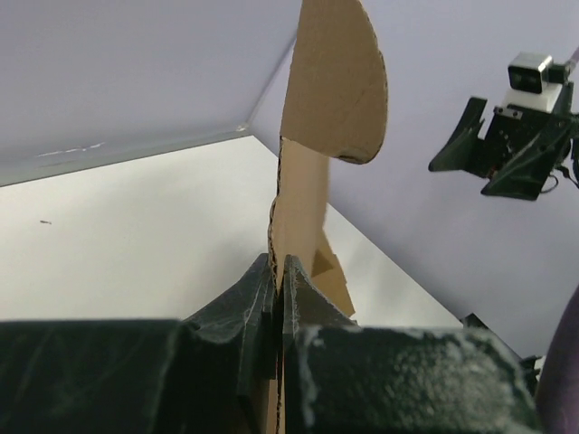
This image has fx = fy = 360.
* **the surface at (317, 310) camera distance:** 9 cm
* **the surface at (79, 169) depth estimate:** 53 cm
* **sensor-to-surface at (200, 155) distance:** 73 cm
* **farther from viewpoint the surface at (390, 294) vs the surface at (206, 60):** the surface at (390, 294)
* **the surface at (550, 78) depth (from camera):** 41 cm
